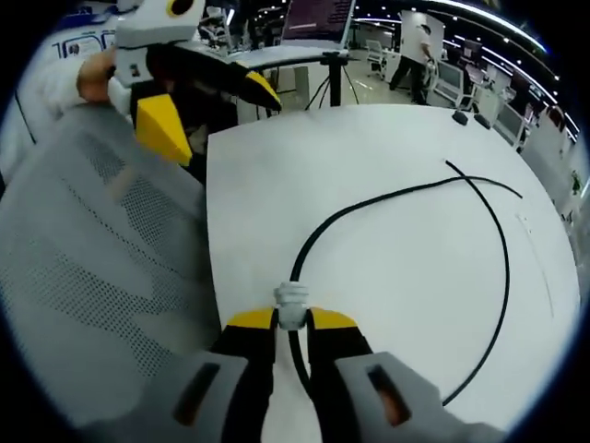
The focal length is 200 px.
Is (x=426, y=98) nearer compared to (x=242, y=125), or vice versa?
(x=242, y=125)

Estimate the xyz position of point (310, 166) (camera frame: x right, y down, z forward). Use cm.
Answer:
(2.4, -8.6, 28.7)

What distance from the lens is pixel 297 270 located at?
18.8cm

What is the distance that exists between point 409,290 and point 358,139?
0.904 feet

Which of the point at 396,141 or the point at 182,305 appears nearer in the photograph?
the point at 182,305

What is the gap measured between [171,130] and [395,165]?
0.313 m

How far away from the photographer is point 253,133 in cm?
36.2

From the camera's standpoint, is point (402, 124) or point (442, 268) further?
point (402, 124)

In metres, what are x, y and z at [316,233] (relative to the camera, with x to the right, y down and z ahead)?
(0.024, 0.011, 0.212)

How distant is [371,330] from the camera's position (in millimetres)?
155

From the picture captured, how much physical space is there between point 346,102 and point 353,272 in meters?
2.735

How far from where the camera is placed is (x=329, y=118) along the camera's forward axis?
381 mm

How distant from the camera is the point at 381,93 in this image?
250.4 centimetres

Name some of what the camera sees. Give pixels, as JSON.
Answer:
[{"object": "small white cable gland", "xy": [292, 301]}]

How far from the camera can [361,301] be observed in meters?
0.174

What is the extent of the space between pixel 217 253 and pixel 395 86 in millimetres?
4027

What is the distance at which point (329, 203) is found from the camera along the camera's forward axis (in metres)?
0.245

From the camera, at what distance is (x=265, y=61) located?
0.268 meters
